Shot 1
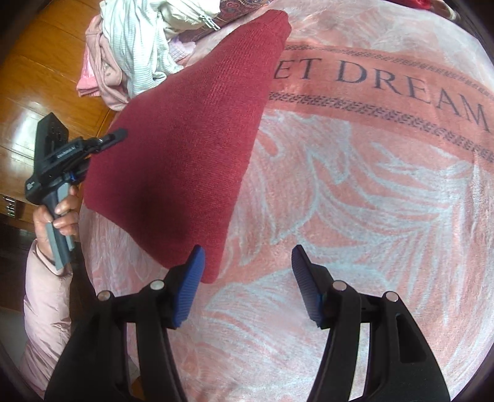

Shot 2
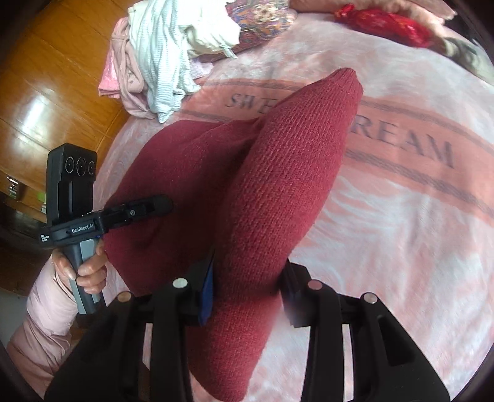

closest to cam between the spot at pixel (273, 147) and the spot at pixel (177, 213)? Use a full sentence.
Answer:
When the spot at pixel (273, 147) and the spot at pixel (177, 213) are compared by distance to the camera, the closer is the spot at pixel (273, 147).
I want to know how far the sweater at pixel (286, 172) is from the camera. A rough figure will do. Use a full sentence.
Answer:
The image puts the sweater at pixel (286, 172) at a depth of 10 cm.
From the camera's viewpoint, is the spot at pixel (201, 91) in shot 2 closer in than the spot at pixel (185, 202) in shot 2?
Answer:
No.
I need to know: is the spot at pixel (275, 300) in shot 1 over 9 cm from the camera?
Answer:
Yes.
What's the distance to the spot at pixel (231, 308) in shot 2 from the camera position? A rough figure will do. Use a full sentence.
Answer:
The spot at pixel (231, 308) in shot 2 has a depth from the camera of 10 cm.
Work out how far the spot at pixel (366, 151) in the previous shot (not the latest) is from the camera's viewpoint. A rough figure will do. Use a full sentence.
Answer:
The distance between the camera and the spot at pixel (366, 151) in the previous shot (not the latest) comes out to 13 cm.
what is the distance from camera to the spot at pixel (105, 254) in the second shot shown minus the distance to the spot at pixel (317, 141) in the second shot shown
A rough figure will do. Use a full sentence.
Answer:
Taking the spot at pixel (317, 141) in the second shot shown as the reference, the spot at pixel (105, 254) in the second shot shown is farther away by 6 cm.
